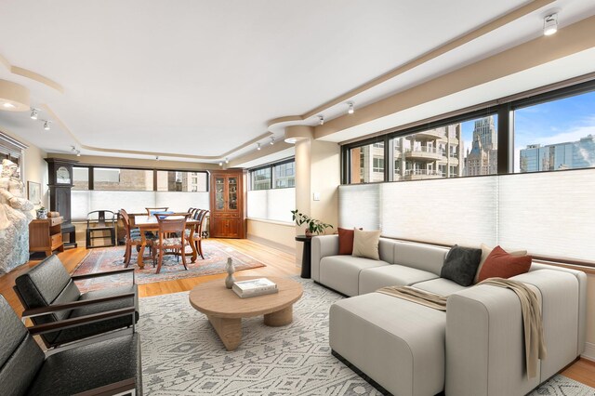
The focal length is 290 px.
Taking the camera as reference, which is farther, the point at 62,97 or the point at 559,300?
the point at 62,97

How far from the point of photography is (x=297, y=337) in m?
2.65

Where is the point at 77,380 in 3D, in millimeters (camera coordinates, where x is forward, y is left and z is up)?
(1356, 1031, -857)

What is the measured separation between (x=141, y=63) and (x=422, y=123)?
3.51 meters

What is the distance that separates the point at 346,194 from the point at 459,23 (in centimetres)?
331

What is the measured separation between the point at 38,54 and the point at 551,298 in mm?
4677

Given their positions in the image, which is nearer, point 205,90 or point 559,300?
point 559,300

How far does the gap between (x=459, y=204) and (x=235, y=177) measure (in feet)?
23.1

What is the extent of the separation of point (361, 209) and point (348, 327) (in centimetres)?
295

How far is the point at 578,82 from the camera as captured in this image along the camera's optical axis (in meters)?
2.59

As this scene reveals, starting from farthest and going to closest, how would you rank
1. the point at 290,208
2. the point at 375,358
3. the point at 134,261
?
the point at 290,208 → the point at 134,261 → the point at 375,358

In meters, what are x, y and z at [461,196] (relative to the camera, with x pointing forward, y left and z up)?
(3.45, -1.96, 0.02)

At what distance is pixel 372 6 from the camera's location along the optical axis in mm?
2033

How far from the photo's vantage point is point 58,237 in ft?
21.3

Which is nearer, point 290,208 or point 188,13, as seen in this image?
point 188,13

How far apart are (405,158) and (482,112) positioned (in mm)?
1192

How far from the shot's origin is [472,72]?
2.80 meters

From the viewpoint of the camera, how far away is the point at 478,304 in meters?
1.62

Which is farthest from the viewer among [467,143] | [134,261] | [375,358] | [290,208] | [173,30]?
[290,208]

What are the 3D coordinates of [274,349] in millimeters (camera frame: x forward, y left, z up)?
(2463, 194, -1286)

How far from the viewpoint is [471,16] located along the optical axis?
2.14 meters

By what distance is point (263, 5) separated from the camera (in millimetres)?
2021

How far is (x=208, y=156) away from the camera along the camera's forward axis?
8.85 meters
